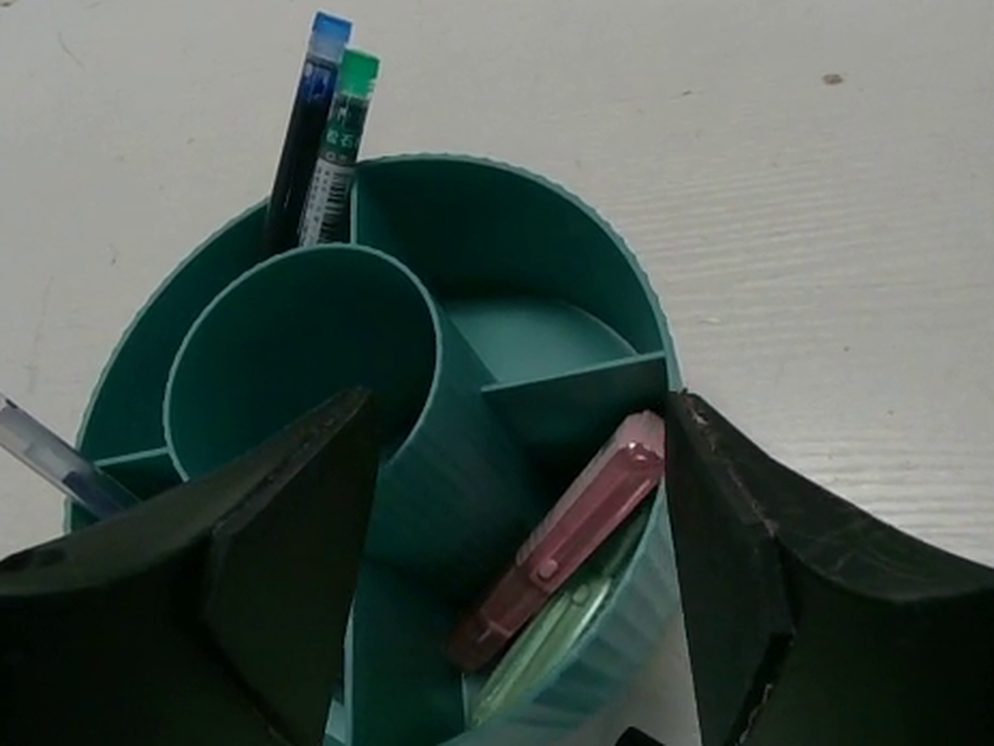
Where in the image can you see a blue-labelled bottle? I'd need a view that shows the blue-labelled bottle, and this one doesn't.
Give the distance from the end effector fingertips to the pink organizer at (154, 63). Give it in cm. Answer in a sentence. I can't find the pink organizer in this picture.
